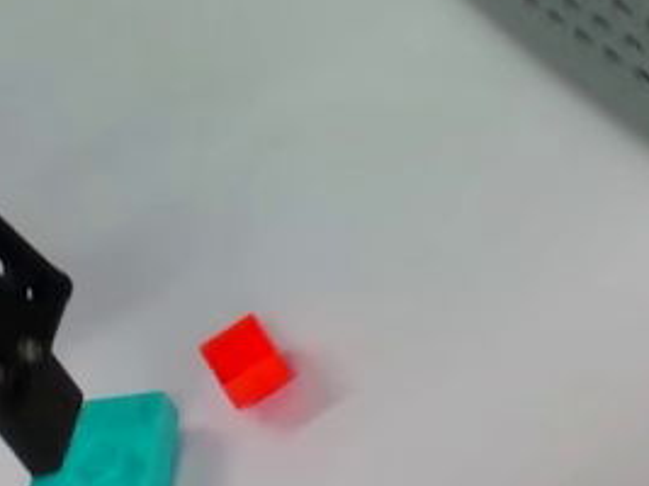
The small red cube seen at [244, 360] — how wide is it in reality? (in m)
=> 0.016
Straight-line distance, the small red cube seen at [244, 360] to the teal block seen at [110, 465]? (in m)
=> 0.038
